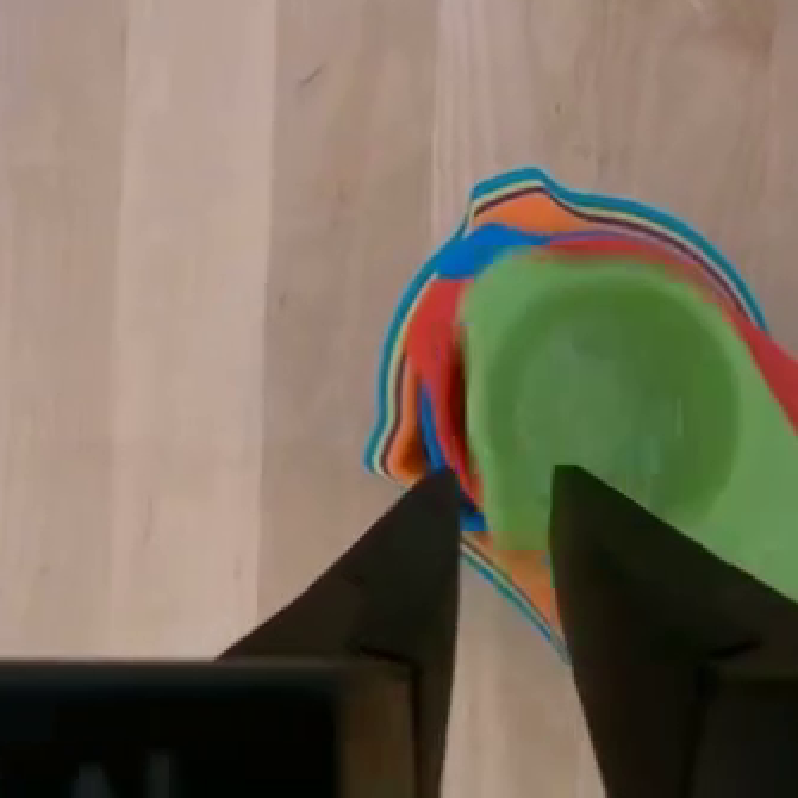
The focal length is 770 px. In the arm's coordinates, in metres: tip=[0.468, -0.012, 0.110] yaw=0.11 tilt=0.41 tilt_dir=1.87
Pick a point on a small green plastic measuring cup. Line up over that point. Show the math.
Small green plastic measuring cup: at (618, 389)
Where the gripper would land: (511, 491)
Gap right in the image ~ 0.019 m
Gap up in the image ~ 0.019 m
Image right, in the arm's axes = (cos(yaw), sin(yaw)) = (cos(0.11), sin(0.11)) = (0.994, 0.110)
Image up, in the arm's axes = (-sin(yaw), cos(yaw)) = (-0.110, 0.994)
Move = gap right * image right + gap up * image up = 0.019 * (0.994, 0.110) + 0.019 * (-0.110, 0.994) = (0.017, 0.021) m
New position = tip + move = (0.468, -0.012) + (0.017, 0.021) = (0.485, 0.009) m
Length of the move = sqrt(0.017**2 + 0.021**2) = 0.027 m
Lined up before the move (within 0.02 m)? 0.027 >= 0.02, so no
